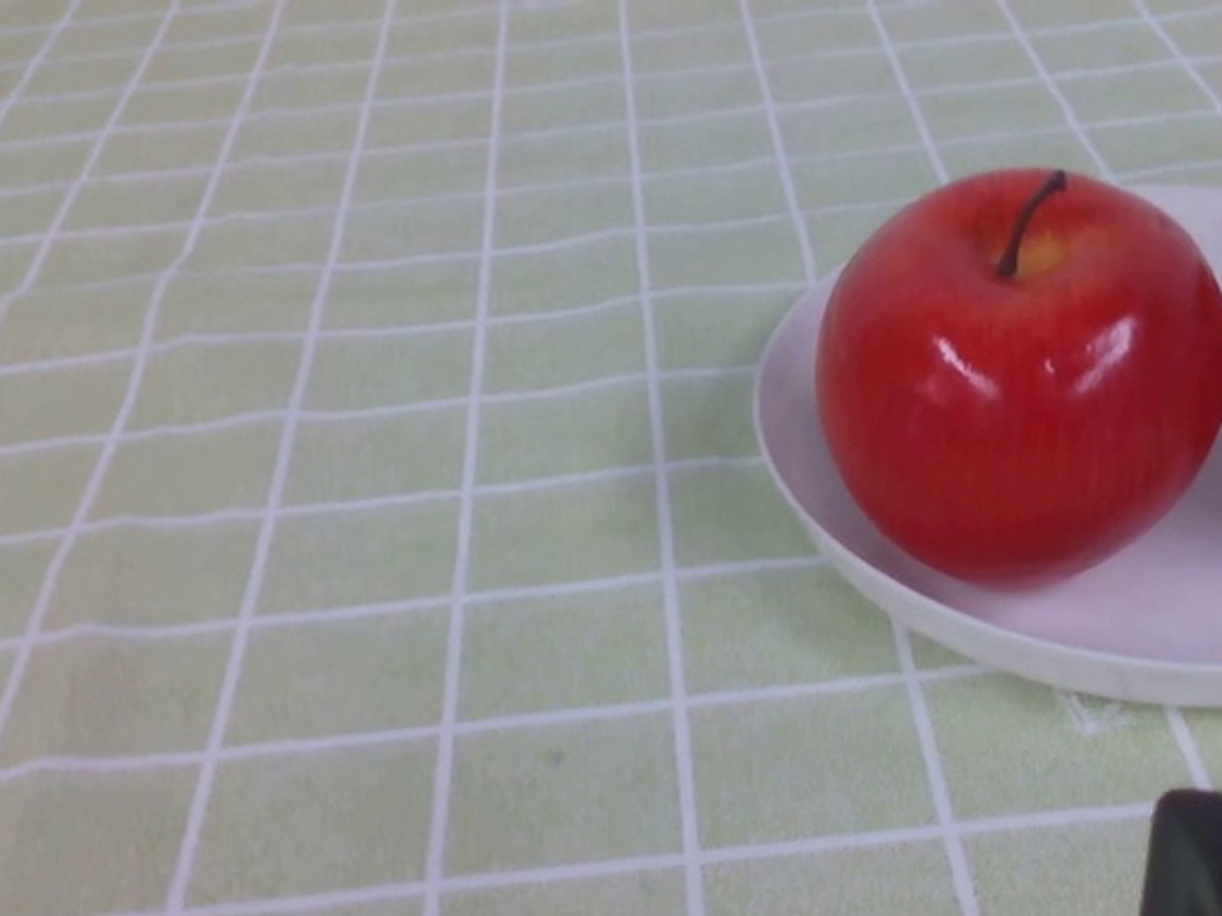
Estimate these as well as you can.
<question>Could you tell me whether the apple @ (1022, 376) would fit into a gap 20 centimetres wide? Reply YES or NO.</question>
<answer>YES</answer>
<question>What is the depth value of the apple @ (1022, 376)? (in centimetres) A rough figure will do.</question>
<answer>26</answer>
